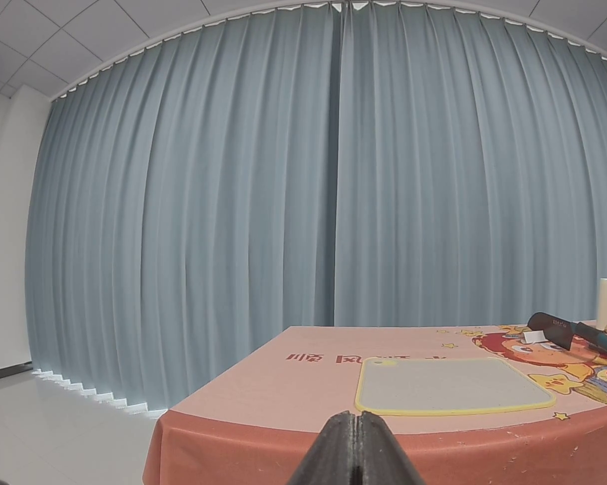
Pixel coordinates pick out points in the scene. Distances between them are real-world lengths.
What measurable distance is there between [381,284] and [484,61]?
1595 millimetres

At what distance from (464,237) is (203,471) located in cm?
135.8

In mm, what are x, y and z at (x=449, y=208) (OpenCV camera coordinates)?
(733, -195, 1197)

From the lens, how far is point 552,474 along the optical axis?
114 millimetres

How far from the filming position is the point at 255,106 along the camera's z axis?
1534 millimetres

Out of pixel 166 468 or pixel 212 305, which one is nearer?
pixel 166 468

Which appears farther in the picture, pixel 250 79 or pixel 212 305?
pixel 250 79

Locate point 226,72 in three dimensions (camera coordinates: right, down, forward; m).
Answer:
(-0.551, -1.174, 1.643)

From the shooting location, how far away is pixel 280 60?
1568mm

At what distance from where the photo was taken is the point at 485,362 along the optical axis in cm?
34.4

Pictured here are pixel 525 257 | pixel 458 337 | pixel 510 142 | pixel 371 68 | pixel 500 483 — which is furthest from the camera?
pixel 371 68

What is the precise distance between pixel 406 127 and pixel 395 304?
37.91 inches

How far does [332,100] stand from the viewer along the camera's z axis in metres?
1.435

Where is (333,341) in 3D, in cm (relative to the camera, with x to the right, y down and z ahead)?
(6.7, 23.3, 57.9)

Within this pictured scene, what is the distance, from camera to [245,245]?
4.645 feet

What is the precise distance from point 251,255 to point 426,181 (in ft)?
3.293

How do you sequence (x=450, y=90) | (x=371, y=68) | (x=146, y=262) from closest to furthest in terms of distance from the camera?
(x=450, y=90), (x=371, y=68), (x=146, y=262)

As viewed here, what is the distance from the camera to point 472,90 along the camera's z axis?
1253mm

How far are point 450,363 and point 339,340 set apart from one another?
0.916ft

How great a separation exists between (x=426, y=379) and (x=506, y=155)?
143.9 centimetres

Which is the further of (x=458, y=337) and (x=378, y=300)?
(x=378, y=300)

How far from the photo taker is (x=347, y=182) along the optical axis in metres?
1.315

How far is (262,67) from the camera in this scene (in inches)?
61.62
